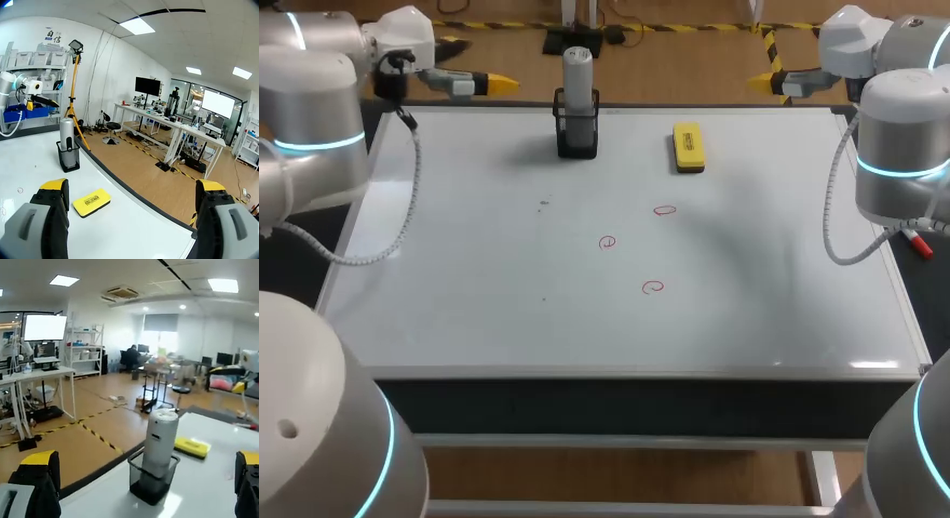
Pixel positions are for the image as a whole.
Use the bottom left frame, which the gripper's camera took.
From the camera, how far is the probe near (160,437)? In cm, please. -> The probe near (160,437) sits about 22.2 cm away.
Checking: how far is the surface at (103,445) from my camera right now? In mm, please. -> I'd say 1619 mm.
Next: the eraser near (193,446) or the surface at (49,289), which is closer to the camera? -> It looks like the eraser near (193,446) is nearer.
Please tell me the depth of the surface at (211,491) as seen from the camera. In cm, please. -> It's 26.4 cm away.
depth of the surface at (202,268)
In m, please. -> The depth is 1.822 m.
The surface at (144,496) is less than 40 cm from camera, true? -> yes
